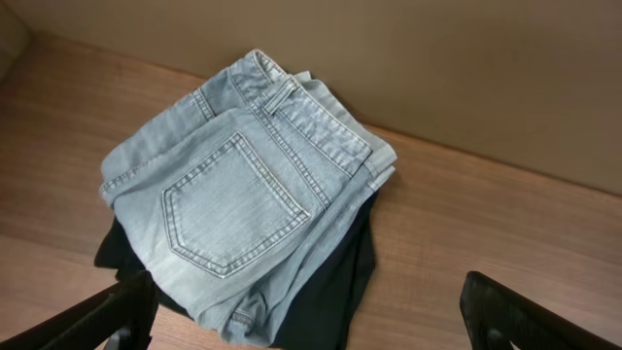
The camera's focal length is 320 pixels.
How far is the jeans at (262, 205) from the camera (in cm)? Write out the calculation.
Real size ≈ 24.9 cm
Edge pixels: (162, 113), (324, 261)
Apparent size = √((324 − 162)² + (261 − 113)²) = 219 px
Depth = focal length × real size ÷ apparent size = 320 × 24.9 ÷ 219 = 36.4 cm
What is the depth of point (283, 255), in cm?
33.0
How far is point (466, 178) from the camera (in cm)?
42.9
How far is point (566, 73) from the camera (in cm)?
26.6
